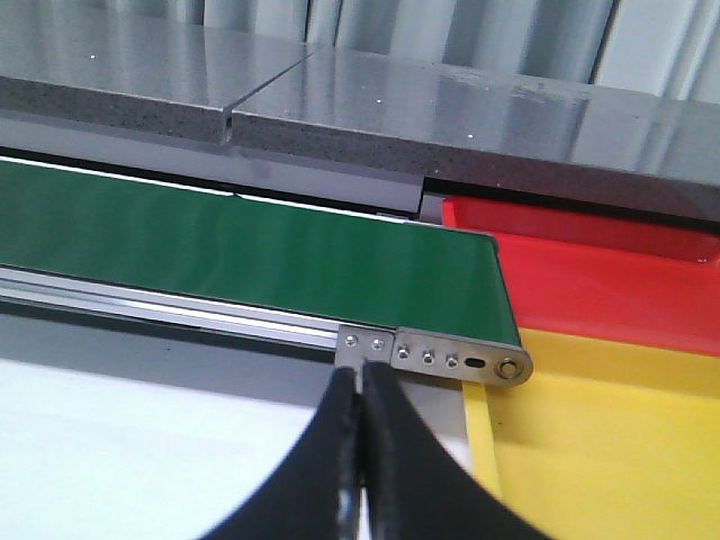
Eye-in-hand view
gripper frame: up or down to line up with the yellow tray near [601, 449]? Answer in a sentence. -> Move down.
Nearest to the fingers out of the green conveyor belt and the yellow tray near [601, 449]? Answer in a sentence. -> The yellow tray is the closer one.
